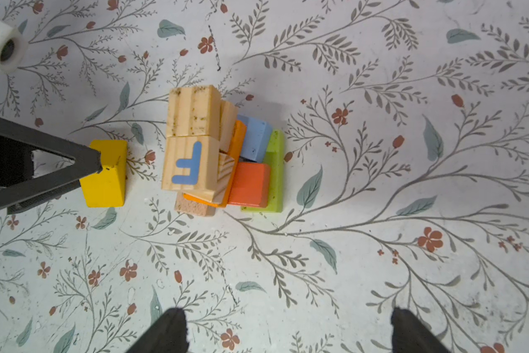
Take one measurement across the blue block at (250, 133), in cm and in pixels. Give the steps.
Real span ~ 2.9 cm
Edge pixels: (243, 158), (256, 118)
Span in pixels = sqrt((256 - 243)**2 + (158 - 118)**2) = 42 px
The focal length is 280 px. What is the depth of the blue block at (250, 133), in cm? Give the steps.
Depth = focal length * real span / span in pixels = 280 * 2.9 / 42 = 19.3 cm
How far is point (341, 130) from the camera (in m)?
0.222
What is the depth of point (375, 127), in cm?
21.7
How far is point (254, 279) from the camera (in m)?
0.219
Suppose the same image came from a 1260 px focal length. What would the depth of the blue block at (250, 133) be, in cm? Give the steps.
Depth = focal length * real span / span in pixels = 1260 * 2.9 / 42 = 87.0 cm
